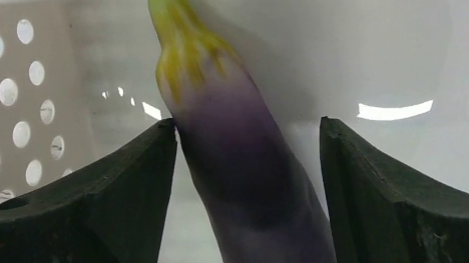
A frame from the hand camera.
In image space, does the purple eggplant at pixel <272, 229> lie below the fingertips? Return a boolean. True.
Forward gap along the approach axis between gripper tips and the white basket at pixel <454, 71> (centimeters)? 2.3 cm.
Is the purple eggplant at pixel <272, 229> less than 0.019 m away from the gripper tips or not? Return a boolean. False
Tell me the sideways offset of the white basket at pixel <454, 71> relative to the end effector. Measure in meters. Right by 0.084 m.
